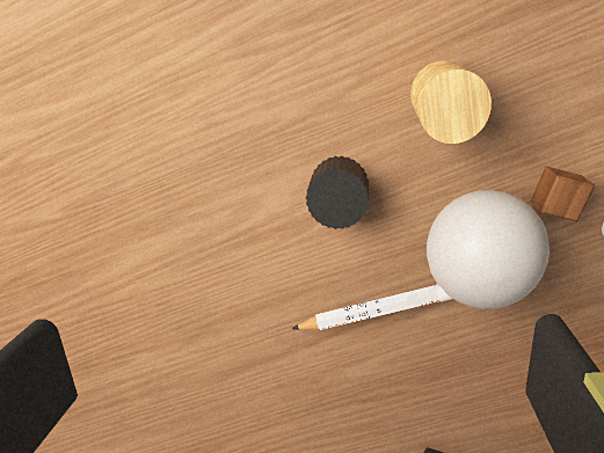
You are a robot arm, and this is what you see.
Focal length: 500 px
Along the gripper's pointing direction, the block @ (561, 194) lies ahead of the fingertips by 131 millimetres.
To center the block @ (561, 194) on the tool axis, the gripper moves 110 millimetres to the right and 3 millimetres up.
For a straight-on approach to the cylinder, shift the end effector 50 millimetres to the right and 47 millimetres up.
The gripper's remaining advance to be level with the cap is 127 millimetres.
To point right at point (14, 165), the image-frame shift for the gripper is up.
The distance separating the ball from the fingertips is 120 millimetres.
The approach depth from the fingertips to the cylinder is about 107 millimetres.
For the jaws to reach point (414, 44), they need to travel 39 millimetres to the right, 68 millimetres up and 148 millimetres forward.
